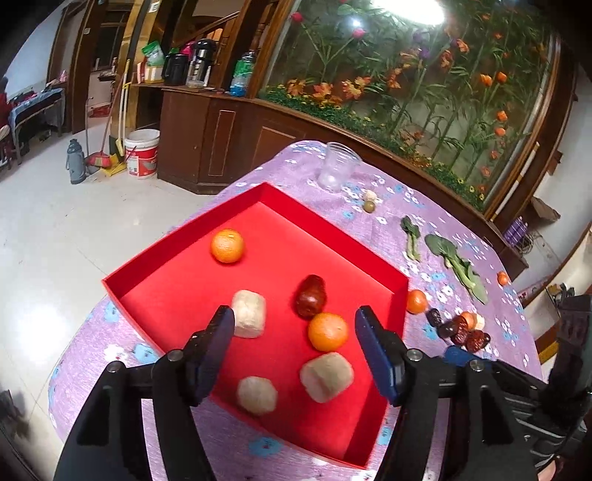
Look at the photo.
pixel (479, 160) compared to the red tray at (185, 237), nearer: The red tray at (185, 237)
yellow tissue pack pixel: Yellow tissue pack not visible
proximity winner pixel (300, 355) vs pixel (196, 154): Pixel (300, 355)
